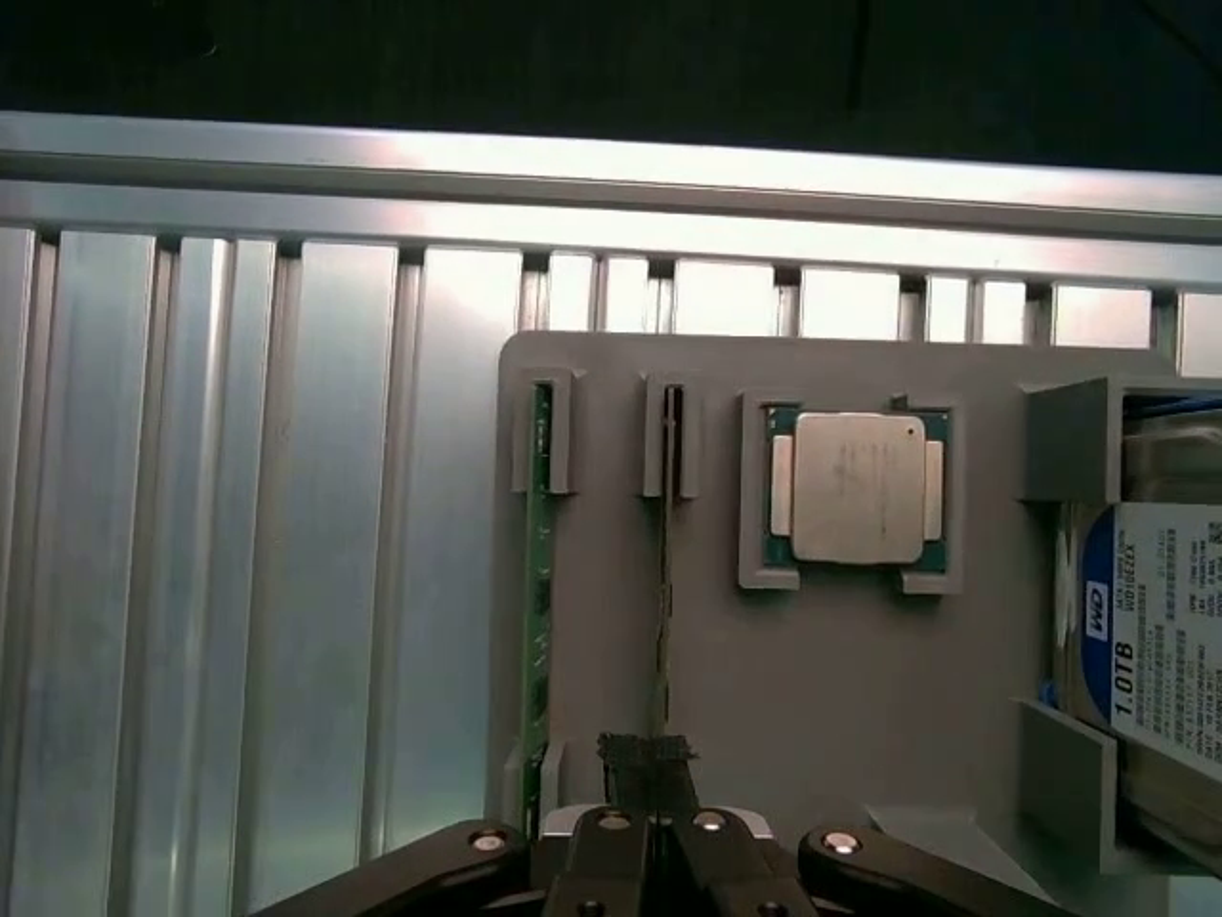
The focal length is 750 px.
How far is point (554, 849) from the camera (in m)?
0.104
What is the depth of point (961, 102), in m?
1.101
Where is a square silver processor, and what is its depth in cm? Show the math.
Pixel: (860, 463)
Edge pixels: (857, 564), (861, 415)
Apparent size = sqrt((861 - 857)**2 + (564 - 415)**2) = 149 px
Real size ~ 4.2 cm
Distance from the camera = focal length * real size / apparent size = 750 * 4.2 / 149 = 21.1 cm
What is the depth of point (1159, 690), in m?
0.177
